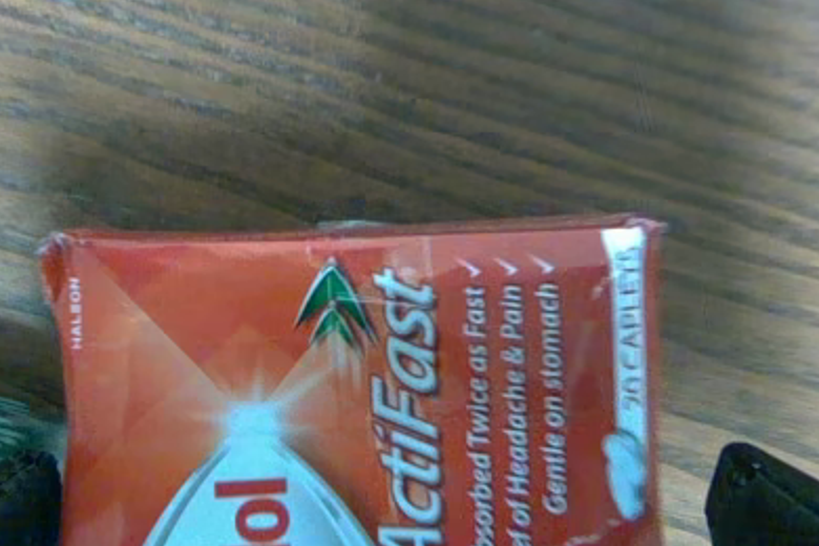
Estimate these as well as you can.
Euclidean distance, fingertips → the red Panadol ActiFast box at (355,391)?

0.7 inches

